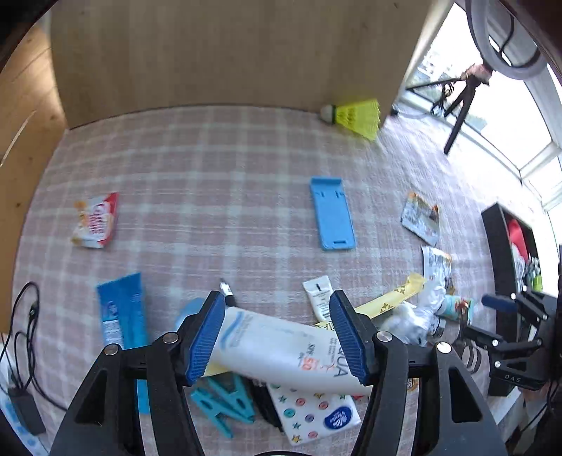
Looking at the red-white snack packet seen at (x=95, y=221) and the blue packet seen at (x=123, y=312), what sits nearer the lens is the blue packet.
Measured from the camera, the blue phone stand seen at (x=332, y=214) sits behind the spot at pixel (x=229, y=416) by 76 mm.
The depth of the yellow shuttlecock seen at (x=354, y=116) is 231 mm.
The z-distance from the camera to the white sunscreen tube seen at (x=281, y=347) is 118 mm.
